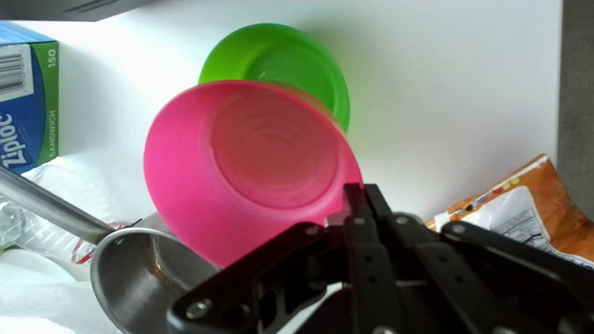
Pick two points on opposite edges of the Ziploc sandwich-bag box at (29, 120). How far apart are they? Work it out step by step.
Actual span ≈ 13.4 cm
Edges: (29, 30), (29, 170)
Apparent span = 170 − 30 = 140 px
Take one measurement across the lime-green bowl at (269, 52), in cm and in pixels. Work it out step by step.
Actual span ≈ 10.1 cm
Edges: (216, 45), (347, 89)
Apparent span = √((347 − 216)² + (89 − 45)²) = 138 px
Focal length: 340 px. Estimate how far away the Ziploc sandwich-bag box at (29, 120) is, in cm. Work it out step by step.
Distance = focal length × actual span ÷ apparent span = 340 × 13.4 ÷ 140 = 32.5 cm
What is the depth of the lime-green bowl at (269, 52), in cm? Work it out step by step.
Distance = focal length × actual span ÷ apparent span = 340 × 10.1 ÷ 138 = 24.9 cm
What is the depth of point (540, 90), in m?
0.244
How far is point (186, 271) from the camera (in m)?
0.398
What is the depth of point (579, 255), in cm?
24.2
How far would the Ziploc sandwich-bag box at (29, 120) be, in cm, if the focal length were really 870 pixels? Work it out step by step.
Distance = focal length × actual span ÷ apparent span = 870 × 13.4 ÷ 140 = 83.3 cm
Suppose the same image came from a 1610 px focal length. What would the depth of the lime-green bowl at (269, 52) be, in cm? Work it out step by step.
Distance = focal length × actual span ÷ apparent span = 1610 × 10.1 ÷ 138 = 117.8 cm
